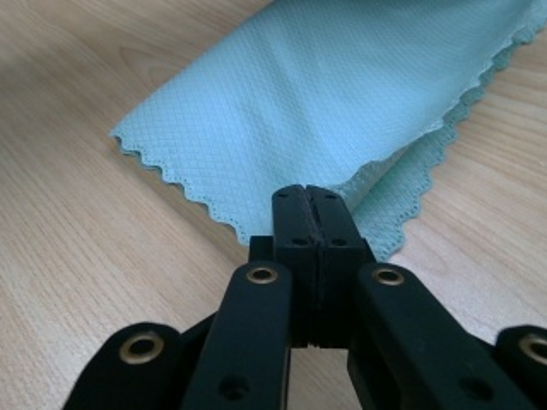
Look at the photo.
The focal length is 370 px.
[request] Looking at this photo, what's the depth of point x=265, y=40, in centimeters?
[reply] 17.5 centimeters
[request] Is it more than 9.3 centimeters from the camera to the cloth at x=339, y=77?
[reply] yes
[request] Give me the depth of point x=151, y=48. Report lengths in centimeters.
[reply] 20.7 centimeters
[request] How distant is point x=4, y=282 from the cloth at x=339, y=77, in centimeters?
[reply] 15.8 centimeters
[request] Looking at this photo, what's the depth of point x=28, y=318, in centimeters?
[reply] 12.2 centimeters
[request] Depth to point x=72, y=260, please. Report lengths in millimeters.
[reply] 134 millimeters
